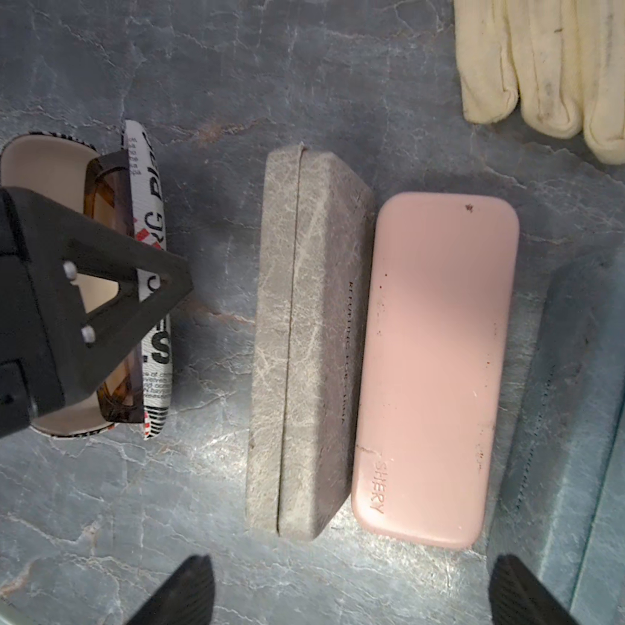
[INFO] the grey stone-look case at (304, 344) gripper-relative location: 0.7 inches to the left / 0.5 inches up / 3.7 inches forward.
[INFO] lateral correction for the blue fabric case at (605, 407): Right.
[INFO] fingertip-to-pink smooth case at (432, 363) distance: 4.8 inches.
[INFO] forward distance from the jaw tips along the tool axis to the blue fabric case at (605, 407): 2.7 inches.
